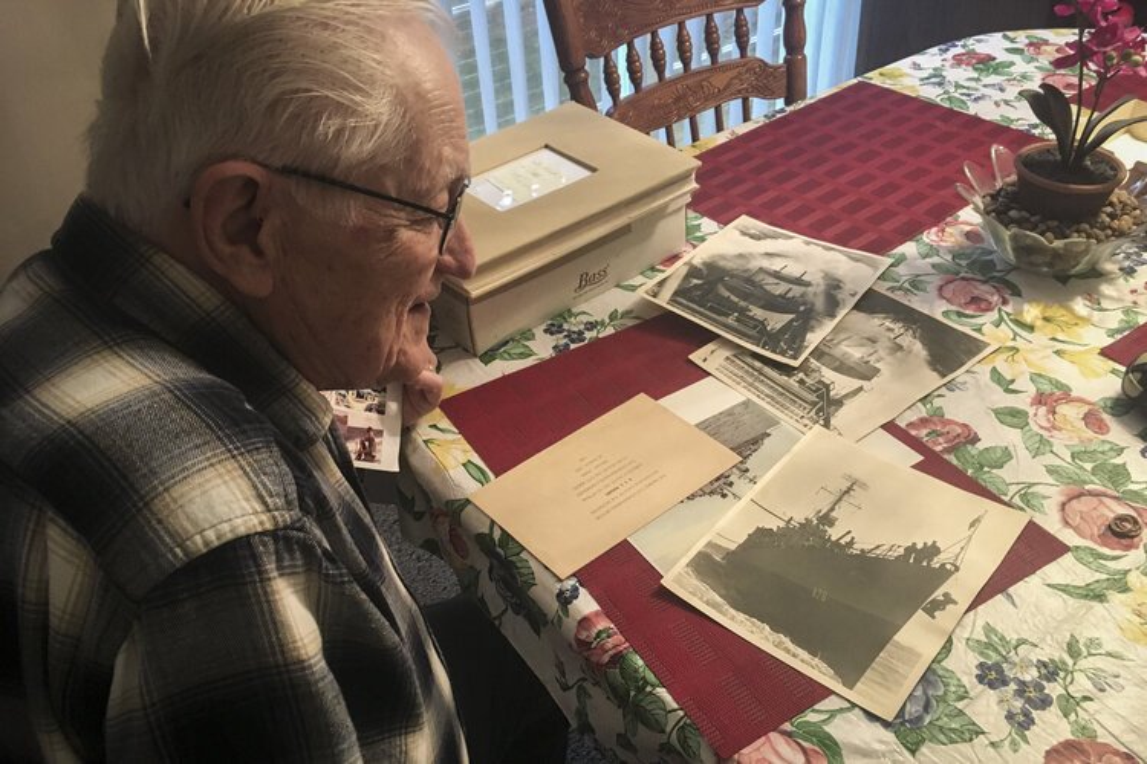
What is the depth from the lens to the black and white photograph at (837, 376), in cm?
95.5
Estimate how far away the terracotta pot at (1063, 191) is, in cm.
101.3
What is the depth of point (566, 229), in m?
1.059
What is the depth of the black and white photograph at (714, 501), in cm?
86.1
